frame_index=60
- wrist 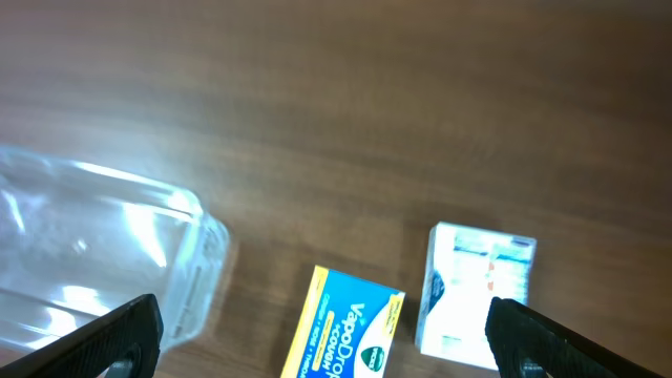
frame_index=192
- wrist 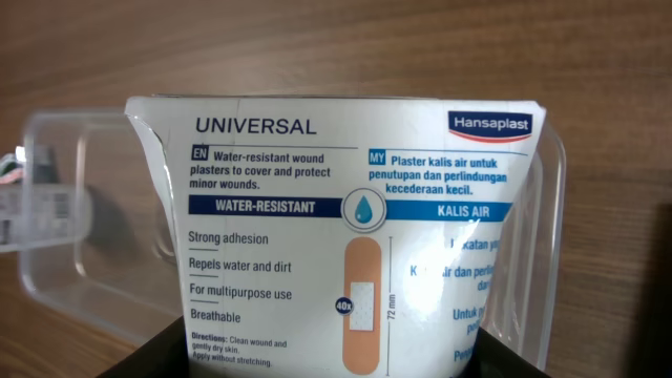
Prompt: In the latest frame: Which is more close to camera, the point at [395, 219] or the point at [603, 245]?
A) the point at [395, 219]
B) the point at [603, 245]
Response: A) the point at [395, 219]

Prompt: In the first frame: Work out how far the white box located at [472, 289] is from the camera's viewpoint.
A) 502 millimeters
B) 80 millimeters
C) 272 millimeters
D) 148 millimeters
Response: C) 272 millimeters

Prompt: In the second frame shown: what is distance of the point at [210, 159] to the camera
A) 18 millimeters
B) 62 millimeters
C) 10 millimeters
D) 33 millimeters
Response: B) 62 millimeters

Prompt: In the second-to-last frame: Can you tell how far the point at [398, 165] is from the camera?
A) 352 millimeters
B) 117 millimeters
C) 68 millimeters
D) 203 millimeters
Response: A) 352 millimeters

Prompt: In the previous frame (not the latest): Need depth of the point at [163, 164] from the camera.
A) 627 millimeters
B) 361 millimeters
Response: B) 361 millimeters

